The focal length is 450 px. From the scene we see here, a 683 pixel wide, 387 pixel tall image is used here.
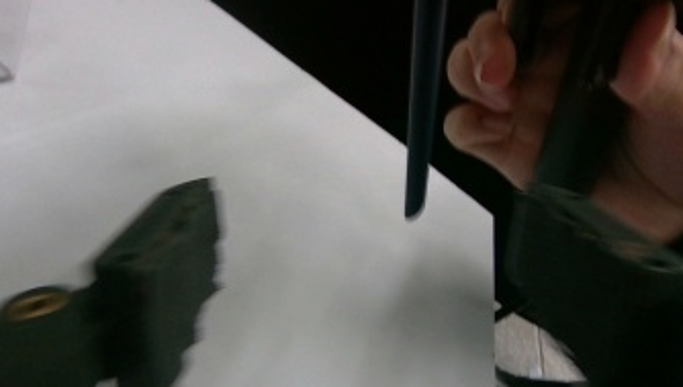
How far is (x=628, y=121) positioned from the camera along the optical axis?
171mm

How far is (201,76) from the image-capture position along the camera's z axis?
341 mm

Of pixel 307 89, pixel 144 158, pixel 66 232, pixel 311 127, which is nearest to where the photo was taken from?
pixel 66 232

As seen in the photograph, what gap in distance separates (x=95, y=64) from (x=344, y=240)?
0.645ft

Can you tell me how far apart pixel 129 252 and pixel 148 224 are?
11mm

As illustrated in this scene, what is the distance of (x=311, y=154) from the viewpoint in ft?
1.144

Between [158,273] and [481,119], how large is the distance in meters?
0.157

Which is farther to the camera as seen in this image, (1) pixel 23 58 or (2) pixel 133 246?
(1) pixel 23 58

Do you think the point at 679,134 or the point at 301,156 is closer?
the point at 679,134

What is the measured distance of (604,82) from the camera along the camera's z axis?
0.464 ft

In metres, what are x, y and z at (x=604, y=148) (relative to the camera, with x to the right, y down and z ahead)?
(0.104, -0.018, 0.179)

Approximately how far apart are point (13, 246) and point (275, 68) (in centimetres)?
30.3

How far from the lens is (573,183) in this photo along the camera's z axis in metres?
0.182

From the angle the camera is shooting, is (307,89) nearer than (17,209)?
No

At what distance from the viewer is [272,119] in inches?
13.95

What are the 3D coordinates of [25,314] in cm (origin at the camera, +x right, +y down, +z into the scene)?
(-4.5, 1.7, 6.0)

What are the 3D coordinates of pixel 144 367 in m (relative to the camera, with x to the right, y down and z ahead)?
(-0.031, 0.027, 0.068)

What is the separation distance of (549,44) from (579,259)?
12.4cm

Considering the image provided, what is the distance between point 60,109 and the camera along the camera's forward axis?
23.3 centimetres

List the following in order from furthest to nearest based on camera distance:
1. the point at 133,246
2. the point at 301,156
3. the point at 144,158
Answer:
the point at 301,156, the point at 144,158, the point at 133,246

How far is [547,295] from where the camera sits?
88 mm

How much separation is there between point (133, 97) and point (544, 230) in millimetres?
262

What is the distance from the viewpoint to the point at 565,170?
0.594ft
